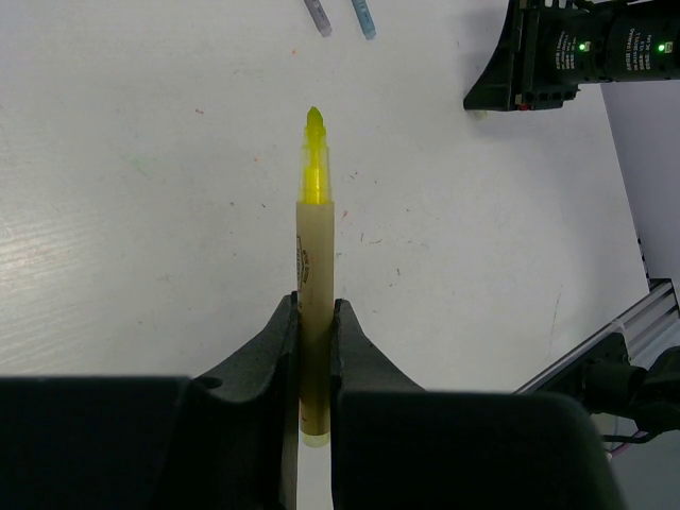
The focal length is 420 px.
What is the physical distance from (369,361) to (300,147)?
30.2cm

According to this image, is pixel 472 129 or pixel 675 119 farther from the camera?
pixel 675 119

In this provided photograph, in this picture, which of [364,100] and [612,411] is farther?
[612,411]

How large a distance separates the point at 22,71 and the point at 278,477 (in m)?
0.32

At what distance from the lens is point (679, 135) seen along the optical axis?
61.2 centimetres

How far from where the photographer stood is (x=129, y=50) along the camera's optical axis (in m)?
0.30

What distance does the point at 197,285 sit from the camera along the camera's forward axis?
1.028 feet

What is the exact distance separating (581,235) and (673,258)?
0.23m

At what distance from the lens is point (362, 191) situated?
39.3 centimetres

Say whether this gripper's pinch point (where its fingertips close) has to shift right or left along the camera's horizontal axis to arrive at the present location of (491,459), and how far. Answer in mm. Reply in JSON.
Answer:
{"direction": "right", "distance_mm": 18}

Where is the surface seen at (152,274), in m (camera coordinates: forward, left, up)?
(0.298, 0.134, -0.012)

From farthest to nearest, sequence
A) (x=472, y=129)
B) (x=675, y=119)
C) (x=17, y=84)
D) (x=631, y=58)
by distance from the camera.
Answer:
(x=675, y=119)
(x=472, y=129)
(x=631, y=58)
(x=17, y=84)

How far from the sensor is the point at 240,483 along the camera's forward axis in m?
0.04

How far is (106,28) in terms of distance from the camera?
0.968 ft

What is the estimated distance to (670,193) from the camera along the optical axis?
0.64 m

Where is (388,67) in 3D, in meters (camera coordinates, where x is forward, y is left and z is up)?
(0.420, -0.051, 0.193)

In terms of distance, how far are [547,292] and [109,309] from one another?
0.48 meters

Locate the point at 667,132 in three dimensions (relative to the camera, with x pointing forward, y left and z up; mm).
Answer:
(621, -498, 190)

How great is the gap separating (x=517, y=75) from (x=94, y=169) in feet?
1.22

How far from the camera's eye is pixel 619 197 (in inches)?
24.62

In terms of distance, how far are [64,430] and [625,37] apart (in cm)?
40.8

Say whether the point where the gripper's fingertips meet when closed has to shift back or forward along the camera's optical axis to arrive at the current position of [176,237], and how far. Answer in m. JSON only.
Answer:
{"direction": "forward", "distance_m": 0.159}

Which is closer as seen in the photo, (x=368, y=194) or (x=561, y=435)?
(x=561, y=435)

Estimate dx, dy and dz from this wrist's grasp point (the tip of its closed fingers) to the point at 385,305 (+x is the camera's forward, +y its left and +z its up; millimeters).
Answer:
(247, -50, -28)

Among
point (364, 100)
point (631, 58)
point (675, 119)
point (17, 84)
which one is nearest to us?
point (17, 84)

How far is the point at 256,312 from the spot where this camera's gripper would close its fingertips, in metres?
0.20

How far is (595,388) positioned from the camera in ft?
1.65
